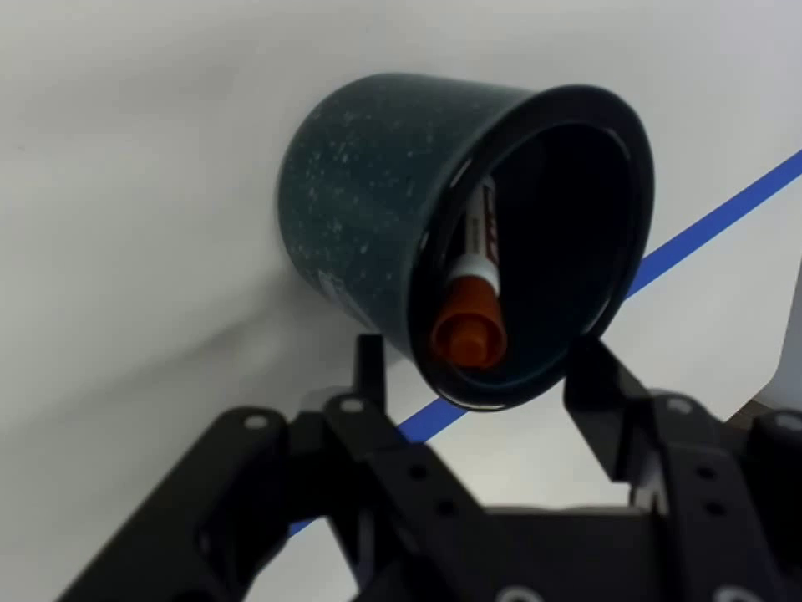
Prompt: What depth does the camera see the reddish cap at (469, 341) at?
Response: 15.9cm

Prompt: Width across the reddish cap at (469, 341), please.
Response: 1.8cm

